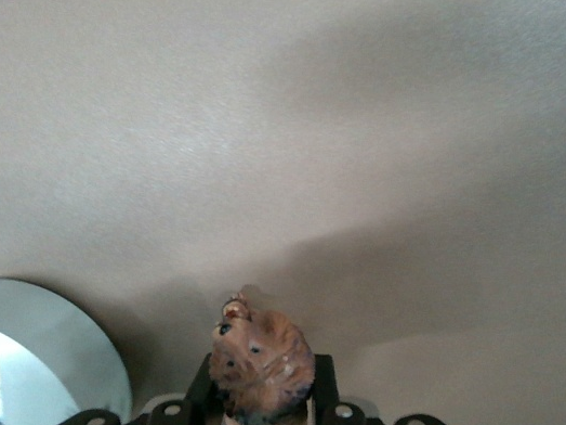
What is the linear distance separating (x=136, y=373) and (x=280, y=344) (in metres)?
0.118

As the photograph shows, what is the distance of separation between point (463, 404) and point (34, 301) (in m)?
0.207

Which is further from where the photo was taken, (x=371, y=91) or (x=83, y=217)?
(x=83, y=217)

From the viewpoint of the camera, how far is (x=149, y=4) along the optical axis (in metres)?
0.166

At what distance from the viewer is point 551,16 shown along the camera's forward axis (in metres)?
0.150

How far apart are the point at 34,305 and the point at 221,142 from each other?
0.374 ft

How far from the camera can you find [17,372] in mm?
173

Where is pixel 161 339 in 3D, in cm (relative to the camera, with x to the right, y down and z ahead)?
(-5.9, 6.2, 20.3)

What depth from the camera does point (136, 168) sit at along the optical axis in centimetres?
18.3

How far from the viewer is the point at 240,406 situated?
0.121m

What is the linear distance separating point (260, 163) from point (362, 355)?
0.100 m

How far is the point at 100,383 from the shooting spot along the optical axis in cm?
18.8

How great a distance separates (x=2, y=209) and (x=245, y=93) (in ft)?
0.413

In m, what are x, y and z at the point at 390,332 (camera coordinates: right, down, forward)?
(0.049, 0.055, 0.187)

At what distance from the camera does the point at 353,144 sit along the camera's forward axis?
17.0 centimetres

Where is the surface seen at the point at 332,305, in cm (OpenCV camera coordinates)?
(2.3, 4.2, 18.7)

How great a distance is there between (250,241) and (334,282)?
0.136ft

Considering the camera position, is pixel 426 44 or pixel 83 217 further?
pixel 83 217

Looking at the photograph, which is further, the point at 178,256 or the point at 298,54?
the point at 178,256

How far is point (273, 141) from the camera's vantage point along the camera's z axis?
0.568ft

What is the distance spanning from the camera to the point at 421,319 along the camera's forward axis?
0.184 meters
